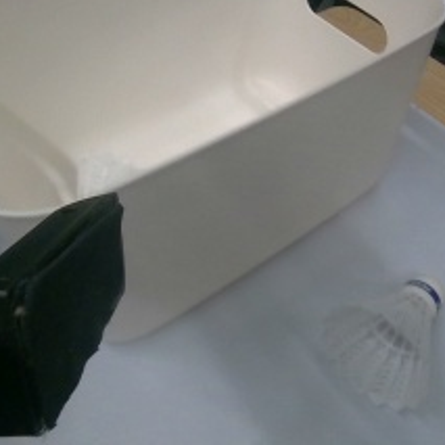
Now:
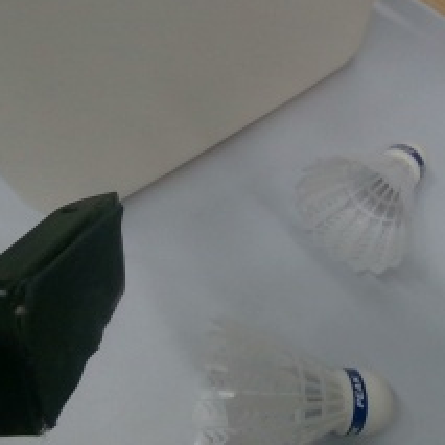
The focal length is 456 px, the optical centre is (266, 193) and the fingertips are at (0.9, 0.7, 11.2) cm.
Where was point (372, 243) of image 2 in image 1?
[392, 376]
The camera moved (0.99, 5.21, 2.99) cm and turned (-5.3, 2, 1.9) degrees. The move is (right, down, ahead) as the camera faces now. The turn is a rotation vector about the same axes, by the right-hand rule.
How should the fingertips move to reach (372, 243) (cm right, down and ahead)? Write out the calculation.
In image 1: (392, 376)
Lens distortion: small
Without the rotation = (392, 376) rotated by (5.3, -2, -1.9) degrees = (376, 323)
Shift in y = 323 - 243 = 80 px
Pixels from centre = 323 - 193 = 130 px
Depth = (focal length * move down - pixels from centre * move ahead) / shift = (456 * 5.21 - 130 * 2.99) / 80 = (2375.76 - 388.7) / 80 = 1987.06 / 80 = 24.8 cm
Right of the camera = (x - centre x) * depth / focal length = (372 - 266) * 24.8 / 456 = 5.8 cm
Down from the camera = (y - centre y) * depth / focal length = (243 - 193) * 24.8 / 456 = 2.7 cm
From the fingertips = (right, down, depth) - fingertips = (5.8, 2.7, 24.8) - (0.9, 0.7, 11.2) = (4.9, 2.0, 13.6) cm
Between the fingers? no
